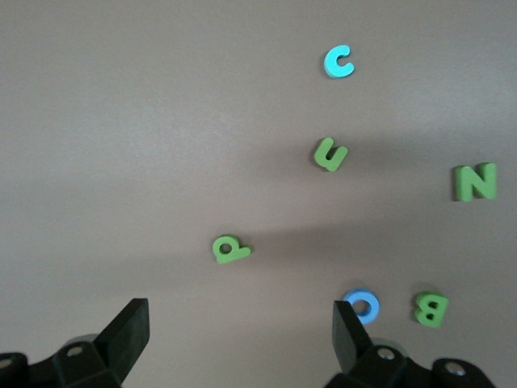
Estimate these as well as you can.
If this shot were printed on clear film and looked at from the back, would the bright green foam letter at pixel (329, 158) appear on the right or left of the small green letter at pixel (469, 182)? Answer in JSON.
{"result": "right"}

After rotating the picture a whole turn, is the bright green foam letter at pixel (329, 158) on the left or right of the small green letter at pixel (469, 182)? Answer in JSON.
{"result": "left"}

